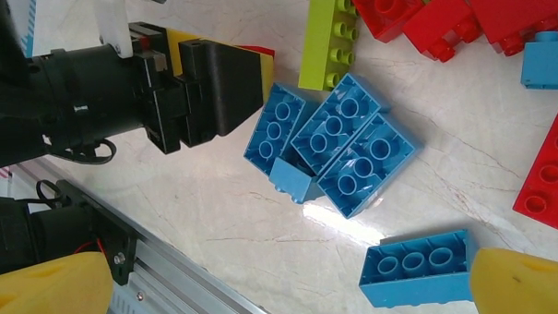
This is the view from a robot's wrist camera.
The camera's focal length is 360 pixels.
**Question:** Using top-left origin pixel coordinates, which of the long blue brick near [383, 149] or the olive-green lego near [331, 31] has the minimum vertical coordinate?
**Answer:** the olive-green lego

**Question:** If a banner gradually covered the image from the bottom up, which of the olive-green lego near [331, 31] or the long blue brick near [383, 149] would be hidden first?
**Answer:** the long blue brick

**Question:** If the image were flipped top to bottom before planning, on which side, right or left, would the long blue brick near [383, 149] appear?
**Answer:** right

